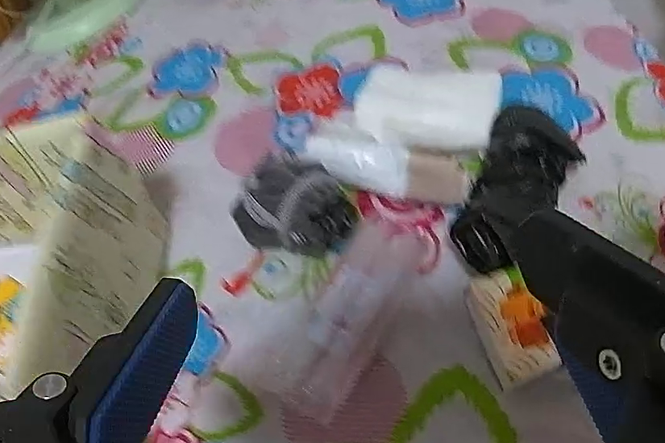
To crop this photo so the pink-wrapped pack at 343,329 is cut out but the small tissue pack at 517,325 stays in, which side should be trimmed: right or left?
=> left
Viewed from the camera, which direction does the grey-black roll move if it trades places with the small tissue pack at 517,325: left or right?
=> right
